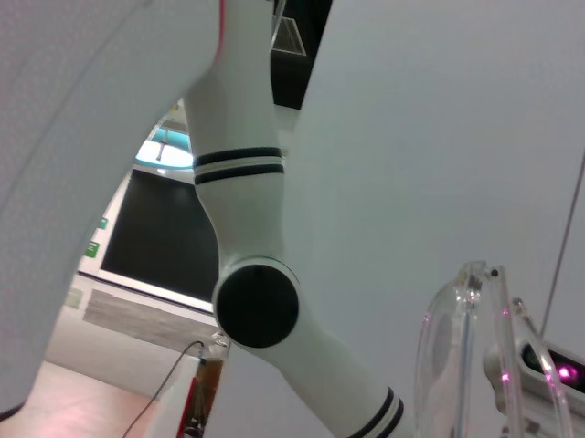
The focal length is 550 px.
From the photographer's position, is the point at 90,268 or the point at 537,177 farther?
the point at 90,268

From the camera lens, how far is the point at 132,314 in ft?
15.995

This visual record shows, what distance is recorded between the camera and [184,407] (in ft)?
6.492

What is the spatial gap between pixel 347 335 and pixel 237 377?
182 mm

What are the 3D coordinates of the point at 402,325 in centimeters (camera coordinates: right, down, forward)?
(14.5, 14.6, 77.3)

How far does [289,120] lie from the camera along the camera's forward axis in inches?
167.04

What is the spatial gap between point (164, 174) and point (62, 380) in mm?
2172

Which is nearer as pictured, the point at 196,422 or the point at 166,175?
the point at 196,422

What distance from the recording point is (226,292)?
38.3 centimetres

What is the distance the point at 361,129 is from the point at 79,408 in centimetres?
276.8

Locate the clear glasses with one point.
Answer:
(462, 352)

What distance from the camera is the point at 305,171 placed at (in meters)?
0.847

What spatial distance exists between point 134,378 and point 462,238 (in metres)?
3.264

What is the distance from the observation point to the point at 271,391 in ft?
2.667

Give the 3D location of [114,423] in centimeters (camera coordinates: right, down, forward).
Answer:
(-97.1, 107.8, 295.4)

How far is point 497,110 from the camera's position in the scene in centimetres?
78.2

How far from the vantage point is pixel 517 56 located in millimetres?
790

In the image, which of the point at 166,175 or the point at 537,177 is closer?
the point at 537,177
